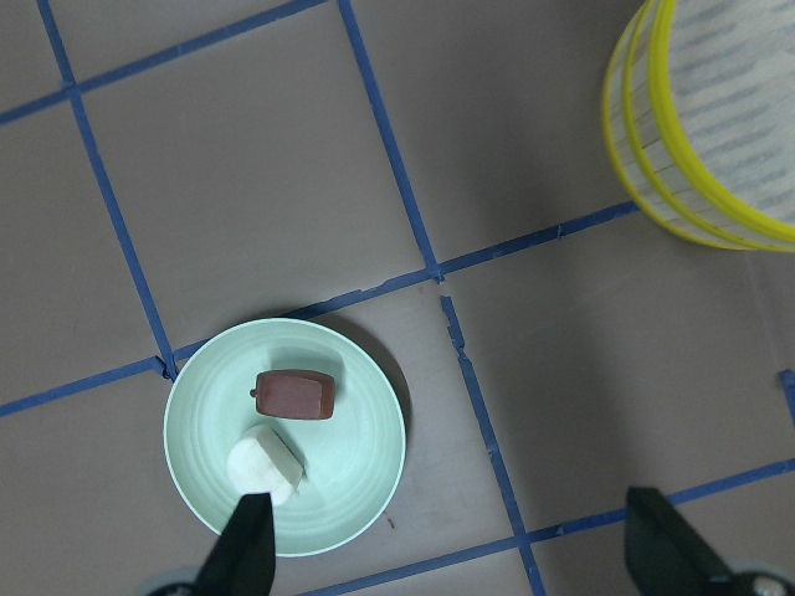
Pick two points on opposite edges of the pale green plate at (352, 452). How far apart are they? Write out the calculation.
True span ≈ 19.6 cm
Opposite edges: (170, 393), (399, 476)
Span in the image = √((399 - 170)² + (476 - 393)²) = 244 px
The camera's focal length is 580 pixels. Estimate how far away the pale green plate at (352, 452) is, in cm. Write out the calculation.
Distance from the camera = focal length · true span / span in the image = 580 · 19.6 / 244 = 46.6 cm
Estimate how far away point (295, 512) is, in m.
0.486
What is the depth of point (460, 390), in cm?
47.7
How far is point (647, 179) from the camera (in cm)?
39.8
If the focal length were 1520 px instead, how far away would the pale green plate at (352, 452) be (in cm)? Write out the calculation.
Distance from the camera = focal length · true span / span in the image = 1520 · 19.6 / 244 = 122.1 cm
